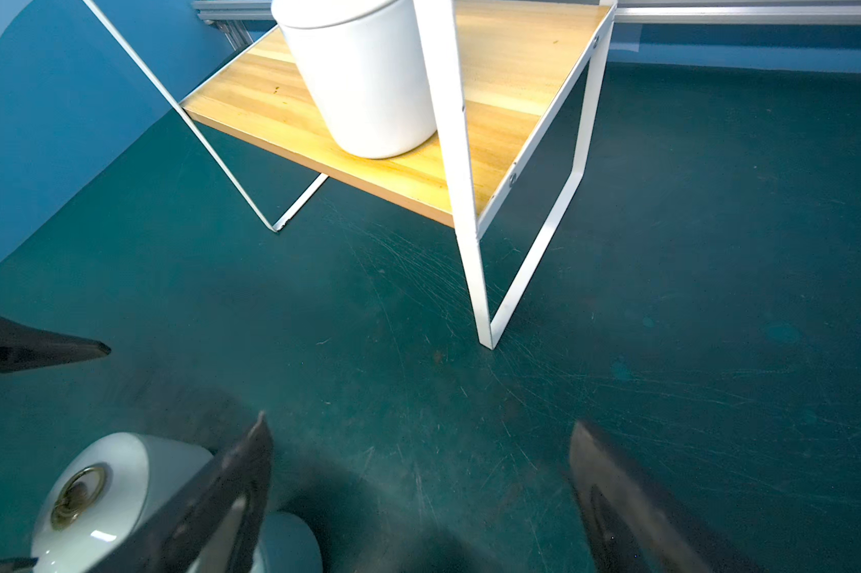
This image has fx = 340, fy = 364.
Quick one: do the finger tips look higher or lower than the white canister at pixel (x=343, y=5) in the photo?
lower

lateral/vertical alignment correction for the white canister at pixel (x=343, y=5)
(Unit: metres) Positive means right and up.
-0.030, 0.110

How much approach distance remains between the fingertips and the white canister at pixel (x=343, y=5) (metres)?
0.110

